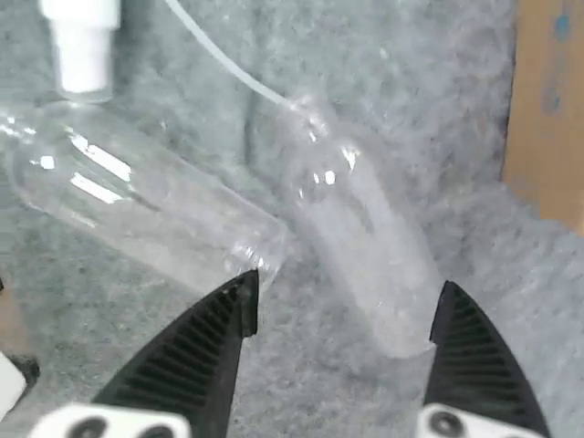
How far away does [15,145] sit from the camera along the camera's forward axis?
156 mm

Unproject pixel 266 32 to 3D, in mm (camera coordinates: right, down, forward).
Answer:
(-12, -69, 151)

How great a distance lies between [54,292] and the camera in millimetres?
179

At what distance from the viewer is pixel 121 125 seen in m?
0.158

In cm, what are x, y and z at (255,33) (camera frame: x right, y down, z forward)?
(-1.6, -6.8, 15.1)

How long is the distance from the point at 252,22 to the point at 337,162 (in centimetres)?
6.3

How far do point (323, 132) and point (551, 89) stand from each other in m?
0.082

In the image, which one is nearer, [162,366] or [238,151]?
[162,366]

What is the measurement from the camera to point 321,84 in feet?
0.529

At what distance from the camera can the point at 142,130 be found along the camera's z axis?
0.159m

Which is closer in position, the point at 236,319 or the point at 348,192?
the point at 236,319

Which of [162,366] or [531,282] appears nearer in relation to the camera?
[162,366]

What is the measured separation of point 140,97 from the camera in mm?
154

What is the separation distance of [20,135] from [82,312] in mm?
79

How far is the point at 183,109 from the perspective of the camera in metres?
0.158

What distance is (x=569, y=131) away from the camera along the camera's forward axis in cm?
13.8

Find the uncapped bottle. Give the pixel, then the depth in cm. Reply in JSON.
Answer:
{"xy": [360, 220], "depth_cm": 18.6}

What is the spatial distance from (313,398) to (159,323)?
9.3 cm
